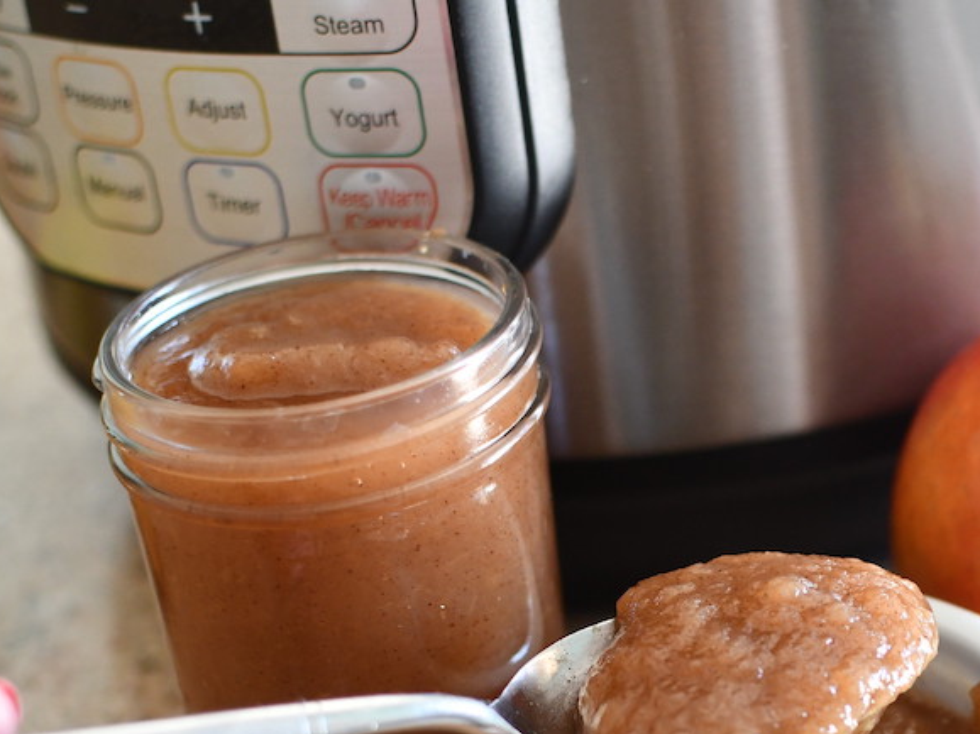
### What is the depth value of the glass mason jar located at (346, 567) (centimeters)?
41.7 centimeters

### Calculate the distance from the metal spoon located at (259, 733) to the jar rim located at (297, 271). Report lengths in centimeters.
11.6 centimeters

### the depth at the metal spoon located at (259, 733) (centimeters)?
38.1 centimeters

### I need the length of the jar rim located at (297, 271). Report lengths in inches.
3.1 inches

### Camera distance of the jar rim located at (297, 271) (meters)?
0.464 meters

